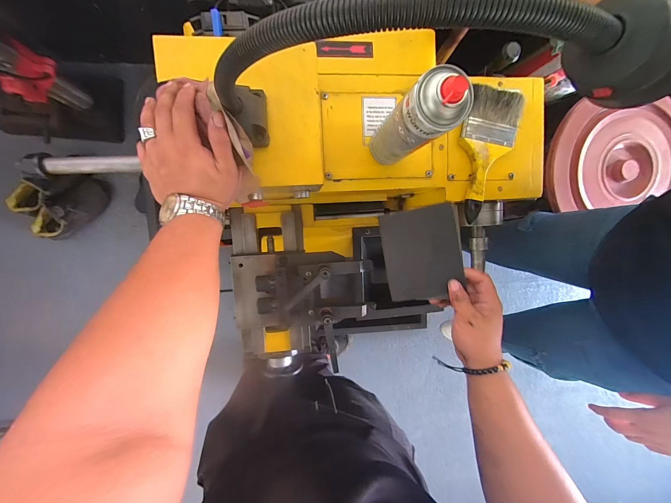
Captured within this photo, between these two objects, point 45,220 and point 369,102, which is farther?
point 45,220

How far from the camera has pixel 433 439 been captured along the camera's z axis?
53.05 inches

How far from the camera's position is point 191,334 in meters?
0.236

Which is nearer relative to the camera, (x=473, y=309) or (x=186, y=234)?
(x=186, y=234)

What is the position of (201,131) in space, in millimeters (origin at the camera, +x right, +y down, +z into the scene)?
(-154, -138, 328)

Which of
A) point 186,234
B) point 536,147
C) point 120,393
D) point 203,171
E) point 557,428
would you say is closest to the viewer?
point 120,393

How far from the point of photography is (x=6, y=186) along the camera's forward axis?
3.740ft

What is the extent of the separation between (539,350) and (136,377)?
0.831m

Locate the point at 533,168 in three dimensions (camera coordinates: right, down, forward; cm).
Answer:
(36.5, -15.3, 52.3)

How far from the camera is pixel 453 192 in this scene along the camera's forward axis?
506 mm

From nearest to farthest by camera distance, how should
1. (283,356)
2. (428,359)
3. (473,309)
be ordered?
(473,309), (283,356), (428,359)

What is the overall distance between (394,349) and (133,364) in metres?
1.287

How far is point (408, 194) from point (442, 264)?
8.80 inches

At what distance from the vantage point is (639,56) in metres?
0.182

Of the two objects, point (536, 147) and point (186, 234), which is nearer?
point (186, 234)

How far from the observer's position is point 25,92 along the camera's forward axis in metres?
0.786

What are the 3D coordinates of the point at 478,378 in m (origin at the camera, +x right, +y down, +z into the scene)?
(0.190, 0.169, 0.378)

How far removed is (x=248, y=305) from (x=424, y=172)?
429mm

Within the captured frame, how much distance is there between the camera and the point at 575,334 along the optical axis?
1.958 feet

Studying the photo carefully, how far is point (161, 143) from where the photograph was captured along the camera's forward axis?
0.314 meters

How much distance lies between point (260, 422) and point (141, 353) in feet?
1.333

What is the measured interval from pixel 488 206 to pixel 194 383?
1.858 ft

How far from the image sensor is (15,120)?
101.7 cm
